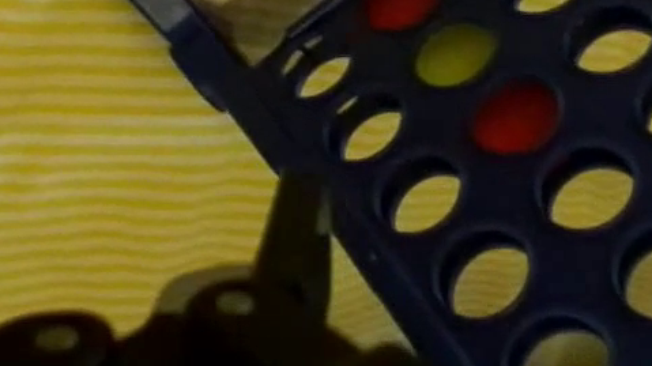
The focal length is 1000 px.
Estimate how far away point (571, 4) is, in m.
0.292
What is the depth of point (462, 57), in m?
0.298
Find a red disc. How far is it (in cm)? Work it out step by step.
Location: (516, 114)
Edge pixels: (487, 150), (549, 88)
Apparent size = √((549 − 487)² + (150 − 88)²) = 88 px
Actual size ≈ 2.5 cm
Distance from the camera = focal length × actual size ÷ apparent size = 1000 × 2.5 ÷ 88 = 28.4 cm
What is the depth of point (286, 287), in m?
0.121
